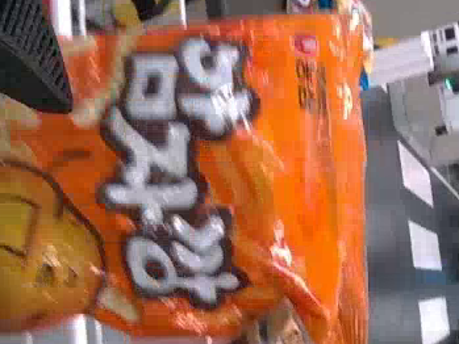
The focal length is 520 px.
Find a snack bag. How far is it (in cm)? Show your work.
Location: (192, 198)
Endpoints: (124, 31), (133, 332)
Size in pixels = sqrt((133 - 124)^2 + (332 - 31)^2) = 301 px
Real size: about 14.0 cm
Depth = focal length * real size / size in pixels = 520 * 14.0 / 301 = 24.2 cm
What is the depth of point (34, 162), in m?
0.22
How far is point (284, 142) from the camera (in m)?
0.23
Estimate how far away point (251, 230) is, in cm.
22.3
